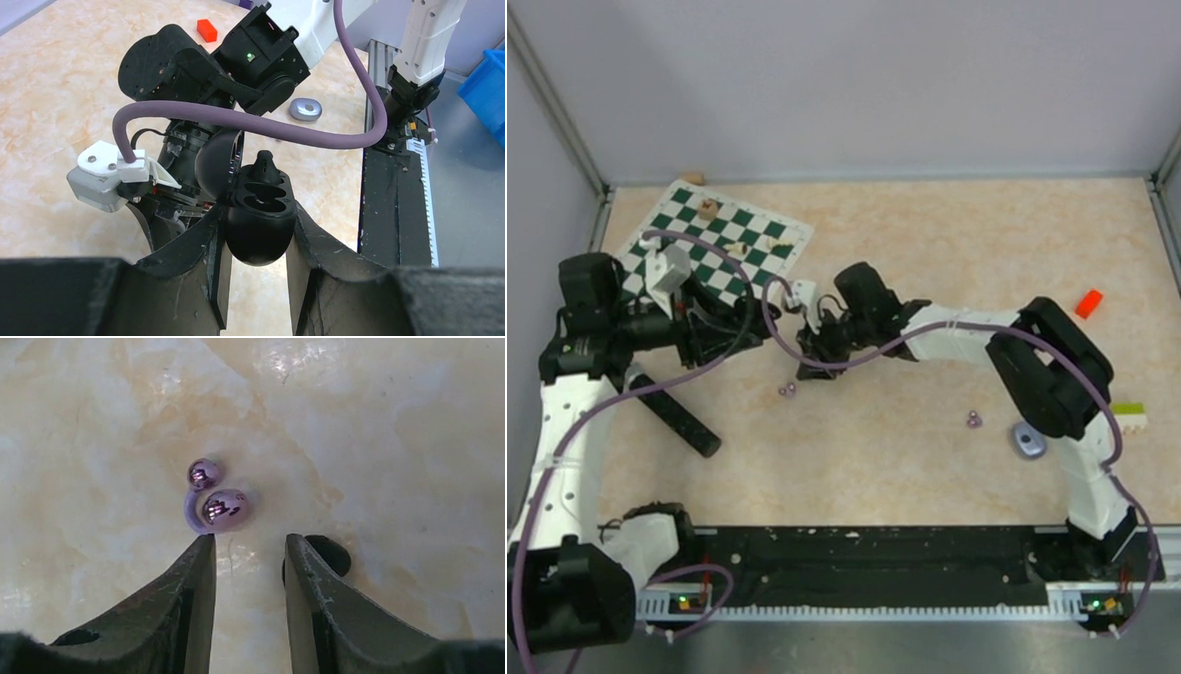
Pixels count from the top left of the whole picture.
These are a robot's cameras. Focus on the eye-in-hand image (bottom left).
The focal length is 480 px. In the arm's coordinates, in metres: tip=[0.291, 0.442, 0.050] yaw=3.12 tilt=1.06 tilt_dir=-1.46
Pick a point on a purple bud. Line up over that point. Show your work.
Purple bud: pixel (221, 507)
Going straight down, the gripper lands at: (271, 545)
Error right in the picture ≈ -0.015 m
Error up in the picture ≈ 0.013 m
Picture right, in the arm's axes = (cos(yaw), sin(yaw)) = (cos(3.12), sin(3.12)) = (-1.000, 0.022)
Picture up, in the arm's axes = (-sin(yaw), cos(yaw)) = (-0.022, -1.000)
Move = error right × picture right + error up × picture up = -0.015 × (-1.000, 0.022) + 0.013 × (-0.022, -1.000) = (0.015, -0.013) m
New position = tip + move = (0.291, 0.442) + (0.015, -0.013) = (0.306, 0.429) m
Length of the move = √(0.015² + (-0.013)²) = 0.01985 m
Lined up already (within 0.02 m)? 0.01985 < 0.02, so yes
